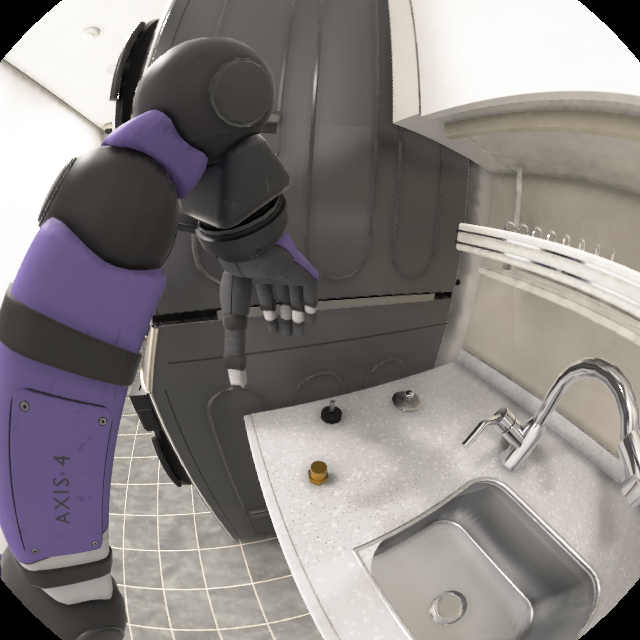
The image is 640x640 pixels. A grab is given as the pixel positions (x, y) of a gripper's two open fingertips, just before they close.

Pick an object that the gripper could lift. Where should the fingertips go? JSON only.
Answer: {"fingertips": [[315, 412], [347, 415]]}

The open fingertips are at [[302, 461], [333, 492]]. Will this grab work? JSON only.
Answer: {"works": true}

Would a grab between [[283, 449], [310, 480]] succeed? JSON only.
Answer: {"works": false, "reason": "finger_hits_object"}

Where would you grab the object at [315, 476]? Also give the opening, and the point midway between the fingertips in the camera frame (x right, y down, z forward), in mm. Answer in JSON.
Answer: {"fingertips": [[301, 475], [335, 477]], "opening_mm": 50, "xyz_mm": [-3, 229, 312]}

